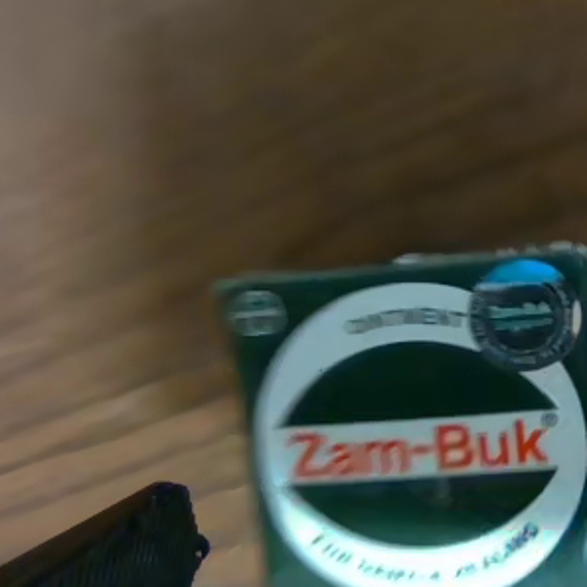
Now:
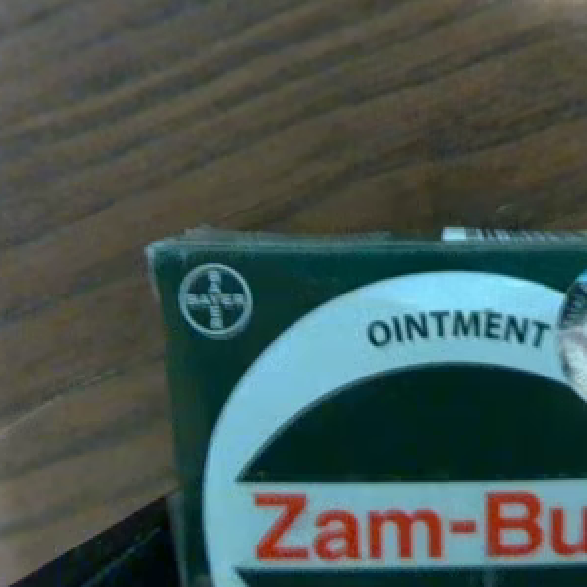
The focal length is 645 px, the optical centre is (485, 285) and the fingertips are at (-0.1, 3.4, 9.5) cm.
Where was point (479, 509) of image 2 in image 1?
[430, 437]
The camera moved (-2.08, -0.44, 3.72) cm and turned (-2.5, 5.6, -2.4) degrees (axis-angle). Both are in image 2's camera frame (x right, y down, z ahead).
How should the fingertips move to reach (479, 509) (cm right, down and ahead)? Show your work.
Match in image 1: (430, 437)
Lens distortion: small
Corrected for the turn = (430, 437) rotated by (2.5, -5.6, 2.4) degrees = (361, 406)
Shift in x = 361 - 479 = -118 px
Pixels from centre = 361 - 485 = -124 px
Depth = (focal length * move right - pixels from centre * move ahead) / shift = (645 * (-2.08) - (-124) * 3.72) / (-118) = (-1341.6 - (-461.28)) / (-118) = -880.32 / (-118) = 7.5 cm
Right of the camera = (x - centre x) * depth / focal length = (479 - 485) * 7.5 / 645 = -0.1 cm
Down from the camera = (y - centre y) * depth / focal length = (509 - 285) * 7.5 / 645 = 2.6 cm
Offset = (right, down, depth) - fingertips = (-0.1, 2.6, 7.5) - (-0.1, 3.4, 9.5) = (0.0, -0.8, -2.0) cm
Between the fingers? maybe
